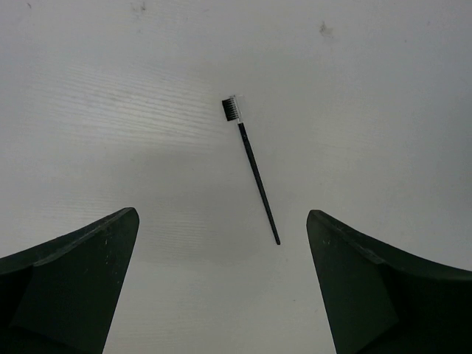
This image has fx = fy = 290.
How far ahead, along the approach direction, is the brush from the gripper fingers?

168 mm

